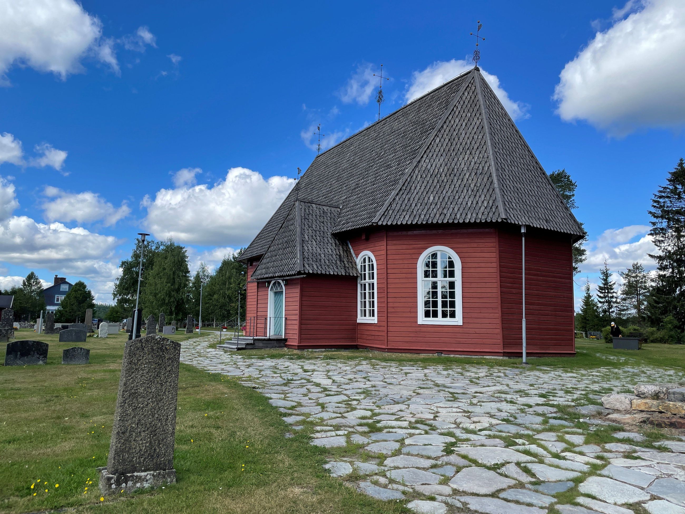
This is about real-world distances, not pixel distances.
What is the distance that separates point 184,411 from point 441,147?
13871mm

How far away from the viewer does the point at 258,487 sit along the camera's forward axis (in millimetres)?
3543

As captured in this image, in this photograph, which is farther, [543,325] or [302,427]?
[543,325]

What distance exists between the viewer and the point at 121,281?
6338 centimetres

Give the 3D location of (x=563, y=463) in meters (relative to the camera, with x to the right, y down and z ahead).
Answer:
(2.07, 1.94, 4.18)

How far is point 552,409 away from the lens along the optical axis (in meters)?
6.62

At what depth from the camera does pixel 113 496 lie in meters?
3.31

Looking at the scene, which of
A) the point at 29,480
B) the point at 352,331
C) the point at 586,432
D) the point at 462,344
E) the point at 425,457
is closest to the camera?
the point at 29,480

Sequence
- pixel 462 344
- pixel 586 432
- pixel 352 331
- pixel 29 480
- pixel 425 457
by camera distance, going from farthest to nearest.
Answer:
pixel 352 331, pixel 462 344, pixel 586 432, pixel 425 457, pixel 29 480

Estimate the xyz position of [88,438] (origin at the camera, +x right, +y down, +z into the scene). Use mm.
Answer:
(-2747, 1956, 4805)

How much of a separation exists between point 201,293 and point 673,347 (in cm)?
3707

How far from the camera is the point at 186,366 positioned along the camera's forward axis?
1153 centimetres

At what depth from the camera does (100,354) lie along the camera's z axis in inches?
597

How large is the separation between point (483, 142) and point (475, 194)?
2.56 metres

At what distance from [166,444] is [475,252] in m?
13.0

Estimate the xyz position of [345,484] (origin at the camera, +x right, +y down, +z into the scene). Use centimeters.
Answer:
(3, 186, 365)

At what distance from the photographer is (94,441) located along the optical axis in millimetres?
4660

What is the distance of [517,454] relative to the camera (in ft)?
14.5

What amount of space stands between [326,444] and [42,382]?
22.6 feet

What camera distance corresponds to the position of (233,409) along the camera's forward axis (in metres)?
6.27

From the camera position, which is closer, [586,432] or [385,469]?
[385,469]

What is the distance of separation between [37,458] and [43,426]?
53.6 inches

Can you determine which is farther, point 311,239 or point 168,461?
point 311,239
